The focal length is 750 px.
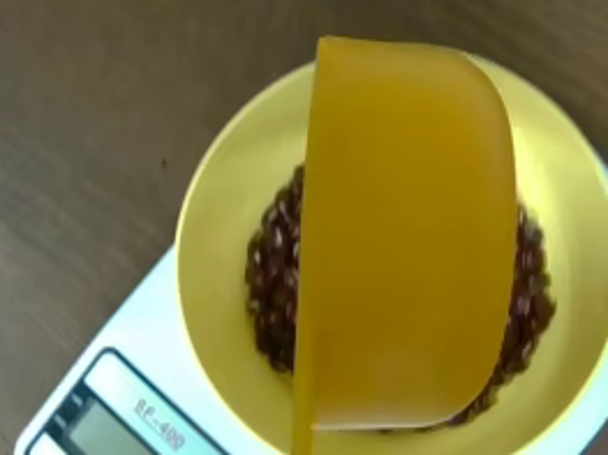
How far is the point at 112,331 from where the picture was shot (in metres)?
0.27

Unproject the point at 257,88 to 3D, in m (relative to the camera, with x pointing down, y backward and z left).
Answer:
(-0.057, -0.309, 0.019)

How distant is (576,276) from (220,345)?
0.342ft

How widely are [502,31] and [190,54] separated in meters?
0.13

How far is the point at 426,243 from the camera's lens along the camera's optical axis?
0.345ft

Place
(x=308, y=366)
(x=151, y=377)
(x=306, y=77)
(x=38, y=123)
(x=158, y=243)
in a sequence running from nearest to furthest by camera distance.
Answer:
(x=308, y=366) < (x=306, y=77) < (x=151, y=377) < (x=158, y=243) < (x=38, y=123)

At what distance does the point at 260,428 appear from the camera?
0.658 ft

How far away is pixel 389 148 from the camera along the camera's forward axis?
4.25 inches

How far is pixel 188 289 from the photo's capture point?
211 millimetres

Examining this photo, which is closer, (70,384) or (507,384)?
(507,384)

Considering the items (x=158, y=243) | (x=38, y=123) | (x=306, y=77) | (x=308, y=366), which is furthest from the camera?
(x=38, y=123)

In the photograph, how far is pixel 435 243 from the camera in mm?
106

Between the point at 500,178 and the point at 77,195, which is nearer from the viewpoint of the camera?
the point at 500,178

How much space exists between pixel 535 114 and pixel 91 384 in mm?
179

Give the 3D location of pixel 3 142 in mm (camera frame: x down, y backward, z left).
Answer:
(-36, -322, 128)

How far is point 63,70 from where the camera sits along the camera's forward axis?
1.066 ft

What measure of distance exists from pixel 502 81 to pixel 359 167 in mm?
116

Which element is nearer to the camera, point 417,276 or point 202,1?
point 417,276

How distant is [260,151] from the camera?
0.750ft

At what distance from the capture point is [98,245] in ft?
1.00

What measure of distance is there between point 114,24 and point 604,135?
207mm

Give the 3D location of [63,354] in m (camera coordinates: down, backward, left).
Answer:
(0.051, -0.298, 0.095)

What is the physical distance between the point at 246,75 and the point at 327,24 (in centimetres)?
3.9
